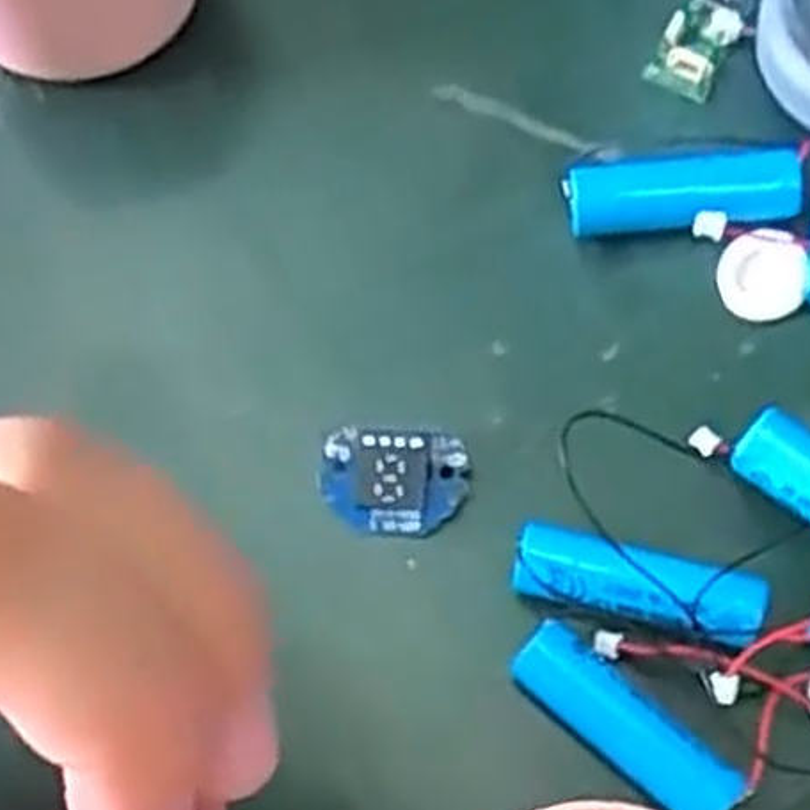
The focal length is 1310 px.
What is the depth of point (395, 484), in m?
0.263
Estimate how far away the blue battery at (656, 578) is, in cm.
25.6
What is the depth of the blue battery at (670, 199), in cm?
28.0
